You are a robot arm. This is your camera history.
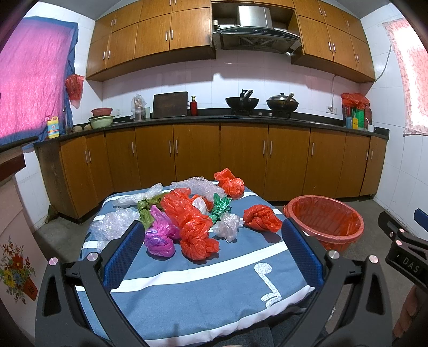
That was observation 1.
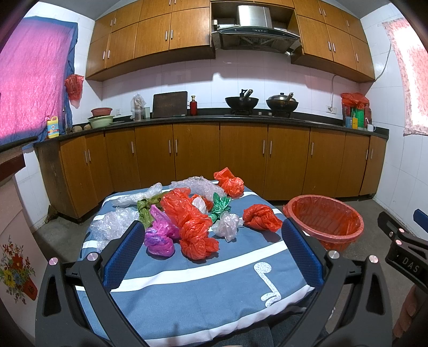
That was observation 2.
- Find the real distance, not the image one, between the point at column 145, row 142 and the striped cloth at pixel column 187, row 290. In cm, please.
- 133.3 cm.
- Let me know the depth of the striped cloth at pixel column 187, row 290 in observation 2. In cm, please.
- 22.3 cm.
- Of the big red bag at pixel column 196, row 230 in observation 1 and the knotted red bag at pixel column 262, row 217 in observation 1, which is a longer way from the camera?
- The knotted red bag.
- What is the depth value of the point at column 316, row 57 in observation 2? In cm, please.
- 109.7 cm.
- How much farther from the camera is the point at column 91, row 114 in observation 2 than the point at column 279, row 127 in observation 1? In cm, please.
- 44.3 cm.
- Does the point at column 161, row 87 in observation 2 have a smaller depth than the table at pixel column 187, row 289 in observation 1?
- No.
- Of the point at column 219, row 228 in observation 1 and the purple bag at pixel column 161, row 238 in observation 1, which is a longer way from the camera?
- The point at column 219, row 228 in observation 1.
